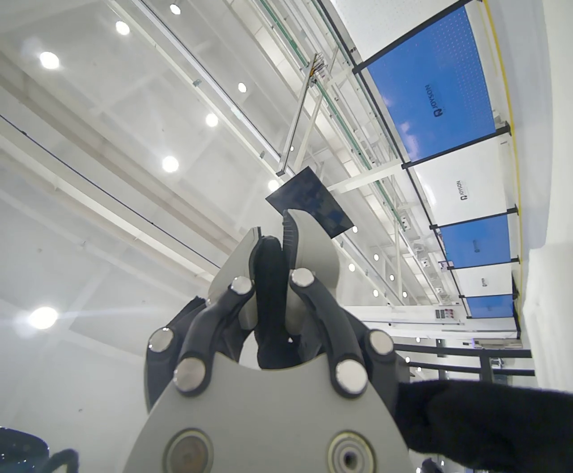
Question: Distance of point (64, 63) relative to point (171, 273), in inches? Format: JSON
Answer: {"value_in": 118}

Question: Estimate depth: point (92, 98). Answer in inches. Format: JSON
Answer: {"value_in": 101}

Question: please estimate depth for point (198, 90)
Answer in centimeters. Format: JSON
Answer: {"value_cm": 318}

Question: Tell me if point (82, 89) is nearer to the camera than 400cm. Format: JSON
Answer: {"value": true}

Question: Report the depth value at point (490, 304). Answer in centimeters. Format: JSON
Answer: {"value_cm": 418}

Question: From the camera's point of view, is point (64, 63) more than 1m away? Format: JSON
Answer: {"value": true}

